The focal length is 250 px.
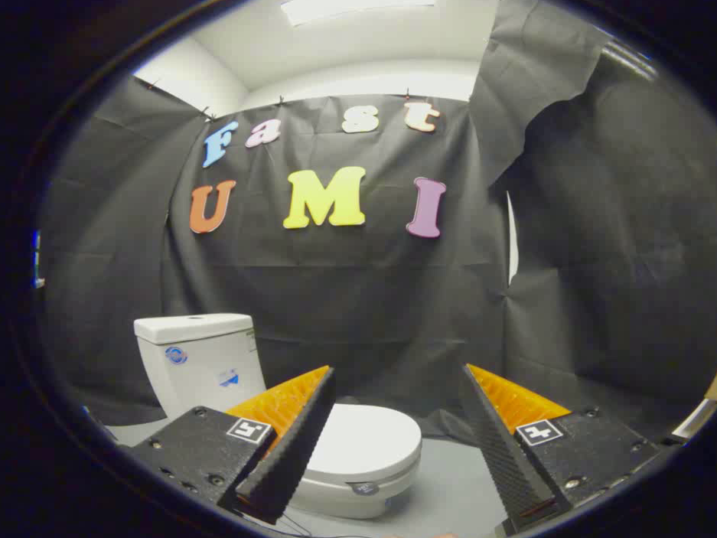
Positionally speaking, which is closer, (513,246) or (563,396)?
(563,396)

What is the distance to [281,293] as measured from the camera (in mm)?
1115

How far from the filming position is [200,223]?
1.13 meters

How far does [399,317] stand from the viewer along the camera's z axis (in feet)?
3.49

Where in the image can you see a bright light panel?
(355,6)

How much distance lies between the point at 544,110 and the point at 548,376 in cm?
96.3

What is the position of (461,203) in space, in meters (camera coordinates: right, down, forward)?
(0.450, -0.339, 0.997)

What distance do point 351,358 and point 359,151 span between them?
1.14 meters

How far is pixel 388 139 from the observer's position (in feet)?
3.46

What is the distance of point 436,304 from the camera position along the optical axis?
39.93 inches

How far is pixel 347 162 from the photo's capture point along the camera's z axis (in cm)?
108.2

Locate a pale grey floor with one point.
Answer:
(454,484)

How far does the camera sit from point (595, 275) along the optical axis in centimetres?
38.0

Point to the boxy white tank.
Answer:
[202, 362]

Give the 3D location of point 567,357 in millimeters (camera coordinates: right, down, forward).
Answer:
(543, 279, 437)

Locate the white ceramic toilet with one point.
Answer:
(359, 461)

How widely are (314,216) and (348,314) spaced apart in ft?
1.72

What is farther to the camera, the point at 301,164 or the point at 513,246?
the point at 301,164

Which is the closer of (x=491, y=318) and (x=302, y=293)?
(x=491, y=318)

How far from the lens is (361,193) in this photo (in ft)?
3.50

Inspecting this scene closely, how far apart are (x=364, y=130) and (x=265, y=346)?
1.34 metres
